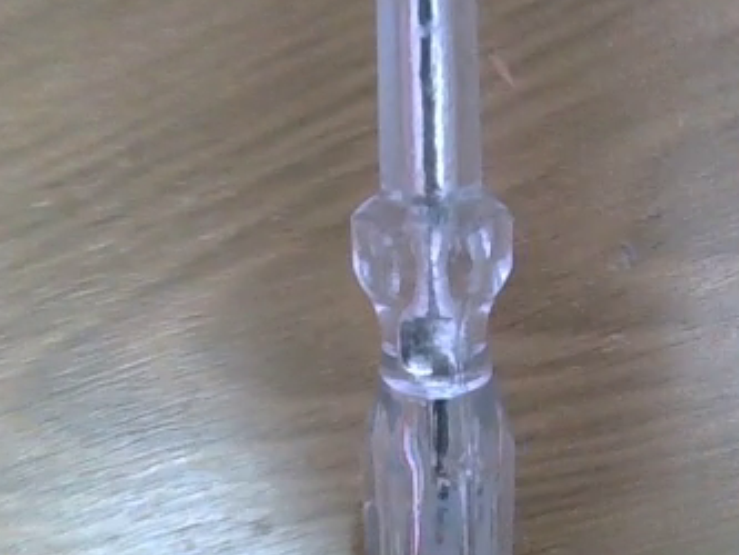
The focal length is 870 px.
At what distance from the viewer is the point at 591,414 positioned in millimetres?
89

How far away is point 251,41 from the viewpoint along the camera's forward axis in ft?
0.265

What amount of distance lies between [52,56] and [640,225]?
5.7 centimetres

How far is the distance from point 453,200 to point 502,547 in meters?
0.036

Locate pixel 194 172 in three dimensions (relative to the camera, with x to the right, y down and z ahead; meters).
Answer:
(-0.017, -0.010, 0.085)

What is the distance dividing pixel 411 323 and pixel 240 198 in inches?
0.80

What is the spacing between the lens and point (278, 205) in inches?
3.36

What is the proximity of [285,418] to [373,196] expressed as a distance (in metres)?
0.026

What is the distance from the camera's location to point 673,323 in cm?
8.5

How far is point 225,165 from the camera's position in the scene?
3.33 inches

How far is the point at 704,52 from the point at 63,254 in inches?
2.52

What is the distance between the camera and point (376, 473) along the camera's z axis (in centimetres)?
8.9

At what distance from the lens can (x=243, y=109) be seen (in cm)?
8.3

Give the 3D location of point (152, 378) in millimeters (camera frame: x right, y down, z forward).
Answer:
(-23, 11, 92)

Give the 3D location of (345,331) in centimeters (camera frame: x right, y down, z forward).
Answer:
(-0.2, 0.6, 8.9)

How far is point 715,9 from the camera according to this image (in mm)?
76

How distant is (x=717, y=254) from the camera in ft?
0.271

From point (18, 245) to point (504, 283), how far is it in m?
0.048
